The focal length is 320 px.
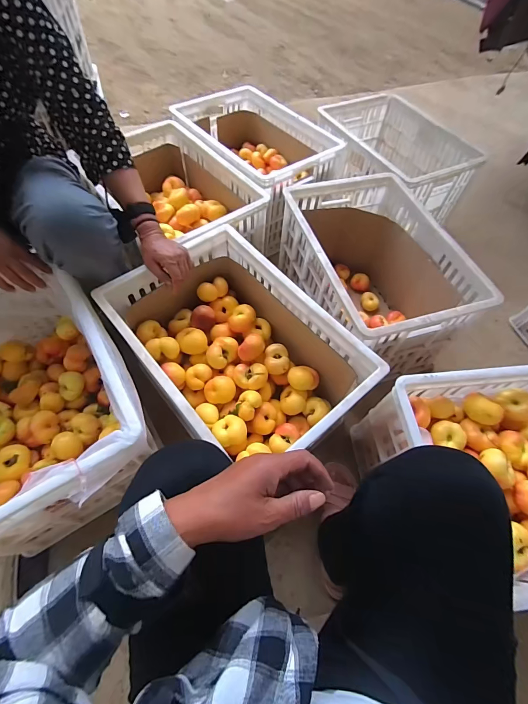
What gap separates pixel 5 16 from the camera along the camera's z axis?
1.672 ft

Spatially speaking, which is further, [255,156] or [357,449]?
[255,156]

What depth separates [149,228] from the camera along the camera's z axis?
2.208 feet

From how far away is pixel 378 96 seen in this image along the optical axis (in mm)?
1169

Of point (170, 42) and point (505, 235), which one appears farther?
point (170, 42)

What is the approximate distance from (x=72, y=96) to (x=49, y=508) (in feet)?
2.43

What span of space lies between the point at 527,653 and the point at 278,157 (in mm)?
1454

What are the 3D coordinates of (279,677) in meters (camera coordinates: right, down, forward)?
(0.012, 0.247, 0.246)

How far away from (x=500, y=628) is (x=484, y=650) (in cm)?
4.1

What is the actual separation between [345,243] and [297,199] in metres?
0.23

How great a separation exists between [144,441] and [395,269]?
2.642ft

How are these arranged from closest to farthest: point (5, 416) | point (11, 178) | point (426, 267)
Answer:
point (11, 178) → point (5, 416) → point (426, 267)

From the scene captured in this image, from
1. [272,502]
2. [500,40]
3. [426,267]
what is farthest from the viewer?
[500,40]

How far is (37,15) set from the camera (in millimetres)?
529

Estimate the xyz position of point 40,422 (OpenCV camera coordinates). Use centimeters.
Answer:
(-49.9, 15.9, 72.3)

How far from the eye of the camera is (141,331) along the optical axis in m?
0.74

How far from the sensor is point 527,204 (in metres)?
1.21

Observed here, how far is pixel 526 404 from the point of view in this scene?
63.4cm

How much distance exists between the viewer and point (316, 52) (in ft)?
6.53

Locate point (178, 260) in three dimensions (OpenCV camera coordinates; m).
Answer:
(-0.176, -0.190, 0.667)

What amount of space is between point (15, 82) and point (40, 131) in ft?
0.47

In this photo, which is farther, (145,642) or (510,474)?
(510,474)

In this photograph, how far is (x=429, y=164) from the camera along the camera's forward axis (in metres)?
1.14
